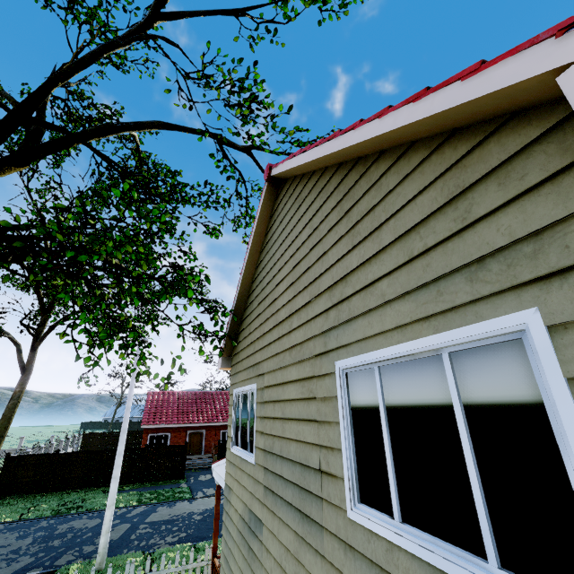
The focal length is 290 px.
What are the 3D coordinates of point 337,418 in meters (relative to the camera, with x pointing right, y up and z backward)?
(0.53, -1.38, -3.00)

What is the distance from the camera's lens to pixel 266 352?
5.41m

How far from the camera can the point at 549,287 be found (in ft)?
4.80

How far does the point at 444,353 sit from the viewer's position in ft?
6.54

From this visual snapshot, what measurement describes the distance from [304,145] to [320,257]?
3662 millimetres

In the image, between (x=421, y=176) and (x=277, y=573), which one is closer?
(x=421, y=176)

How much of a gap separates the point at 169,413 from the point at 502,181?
112ft

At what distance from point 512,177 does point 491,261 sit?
1.65 feet

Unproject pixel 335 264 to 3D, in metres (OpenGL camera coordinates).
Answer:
(0.59, 0.28, -3.46)

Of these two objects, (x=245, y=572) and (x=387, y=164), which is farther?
(x=245, y=572)

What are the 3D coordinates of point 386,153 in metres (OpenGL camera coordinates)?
(0.98, 1.32, -2.84)

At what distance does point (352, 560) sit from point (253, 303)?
16.0ft

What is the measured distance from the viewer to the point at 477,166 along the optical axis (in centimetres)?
190

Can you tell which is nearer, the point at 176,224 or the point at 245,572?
the point at 245,572

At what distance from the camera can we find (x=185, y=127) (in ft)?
36.3

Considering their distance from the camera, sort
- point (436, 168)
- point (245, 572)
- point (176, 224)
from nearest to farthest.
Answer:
1. point (436, 168)
2. point (245, 572)
3. point (176, 224)

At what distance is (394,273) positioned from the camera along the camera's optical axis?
99.3 inches

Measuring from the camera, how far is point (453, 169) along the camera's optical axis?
209 cm

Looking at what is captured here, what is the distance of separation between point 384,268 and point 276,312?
9.31 ft

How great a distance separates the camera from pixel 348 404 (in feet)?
9.58

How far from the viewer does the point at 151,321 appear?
7.40 metres

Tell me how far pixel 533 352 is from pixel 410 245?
1.15 m

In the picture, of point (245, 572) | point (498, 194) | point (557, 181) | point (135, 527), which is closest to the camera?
point (557, 181)
